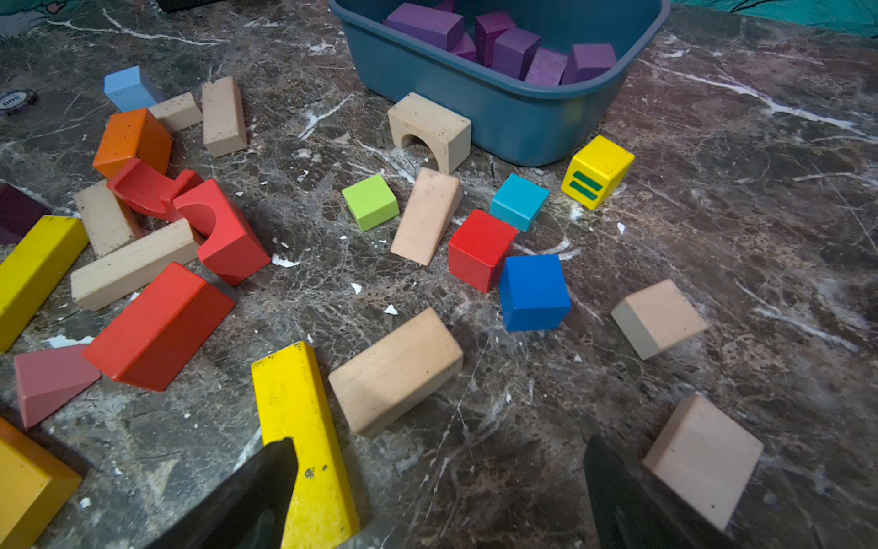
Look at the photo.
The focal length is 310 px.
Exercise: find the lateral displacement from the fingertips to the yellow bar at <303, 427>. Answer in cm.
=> left: 6.4
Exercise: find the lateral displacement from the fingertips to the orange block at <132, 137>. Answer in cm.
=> left: 23.5
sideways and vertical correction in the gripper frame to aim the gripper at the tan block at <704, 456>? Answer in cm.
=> right: 11.7, then down: 3.6
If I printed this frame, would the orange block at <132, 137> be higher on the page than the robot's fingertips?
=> yes
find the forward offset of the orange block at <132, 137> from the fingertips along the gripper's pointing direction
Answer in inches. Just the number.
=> 7.6
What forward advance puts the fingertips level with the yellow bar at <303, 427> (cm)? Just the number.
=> 4.1
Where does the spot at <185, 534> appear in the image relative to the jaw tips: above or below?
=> below
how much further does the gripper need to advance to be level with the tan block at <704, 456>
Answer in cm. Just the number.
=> 2.7
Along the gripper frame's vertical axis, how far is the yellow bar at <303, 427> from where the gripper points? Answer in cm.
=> down: 3.7
